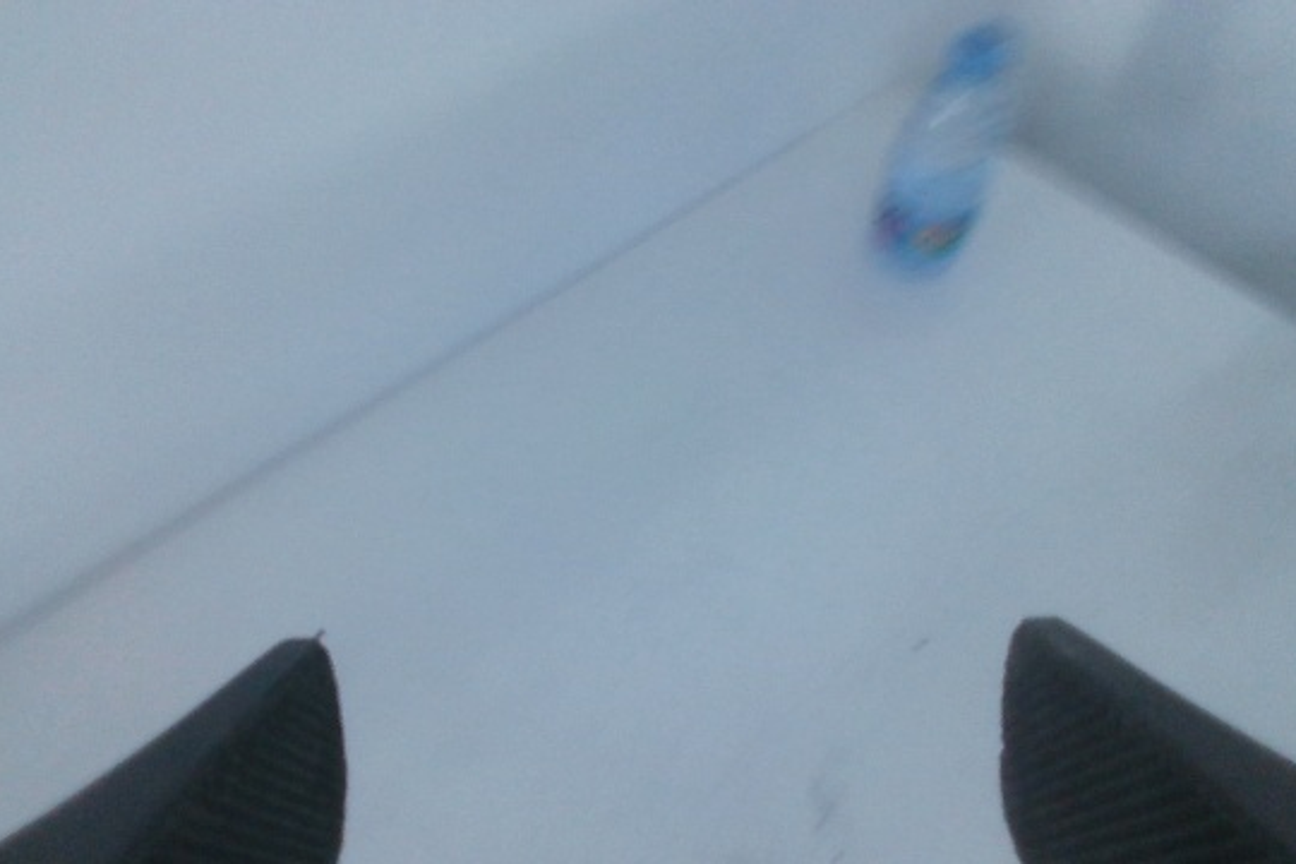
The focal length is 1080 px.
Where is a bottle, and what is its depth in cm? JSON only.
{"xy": [956, 130], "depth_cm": 66.8}
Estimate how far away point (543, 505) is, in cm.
64.2
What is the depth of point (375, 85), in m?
0.540
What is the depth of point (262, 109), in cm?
50.6
